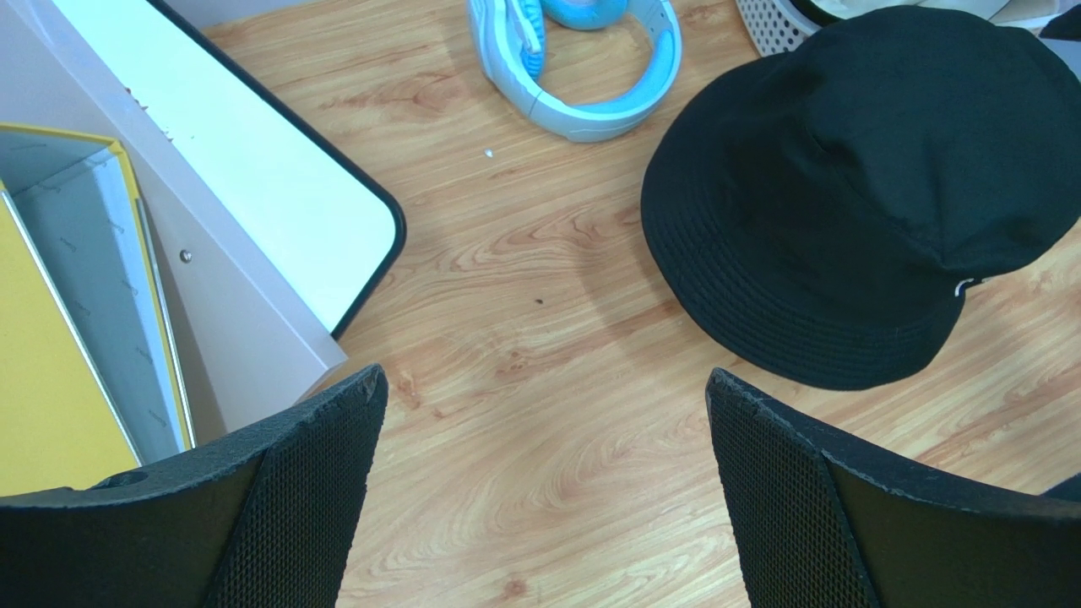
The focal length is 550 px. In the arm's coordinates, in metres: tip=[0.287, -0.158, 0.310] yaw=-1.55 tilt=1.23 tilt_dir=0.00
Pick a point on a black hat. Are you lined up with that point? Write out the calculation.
Black hat: pixel (861, 182)
Where the gripper would land if it went straight down: (524, 466)
Offset right in the picture ≈ 0.157 m
Offset up in the picture ≈ 0.117 m
Picture right, in the arm's axes = (cos(yaw), sin(yaw)) = (cos(-1.55), sin(-1.55)) = (0.021, -1.000)
Picture up, in the arm's axes = (-sin(yaw), cos(yaw)) = (1.000, 0.021)
Move = offset right × picture right + offset up × picture up = 0.157 × (0.021, -1.000) + 0.117 × (1.000, 0.021) = (0.120, -0.155) m
Target = tip + move = (0.287, -0.158) + (0.120, -0.155) = (0.407, -0.313) m
Distance to move = √(0.120² + (-0.155)²) = 0.196 m
Lined up (within 0.02 m)? 0.196 ≥ 0.02, so no
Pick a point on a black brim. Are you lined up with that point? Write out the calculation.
Black brim: pixel (834, 355)
Where the gripper would land if it went straight down: (524, 466)
Offset right in the picture ≈ 0.202 m
Offset up in the picture ≈ 0.064 m
Picture right, in the arm's axes = (cos(yaw), sin(yaw)) = (cos(-1.55), sin(-1.55)) = (0.021, -1.000)
Picture up, in the arm's axes = (-sin(yaw), cos(yaw)) = (1.000, 0.021)
Move = offset right × picture right + offset up × picture up = 0.202 × (0.021, -1.000) + 0.064 × (1.000, 0.021) = (0.068, -0.201) m
Target = tip + move = (0.287, -0.158) + (0.068, -0.201) = (0.355, -0.359) m
Distance to move = √(0.068² + (-0.201)²) = 0.212 m
Lined up (within 0.02 m)? 0.212 ≥ 0.02, so no
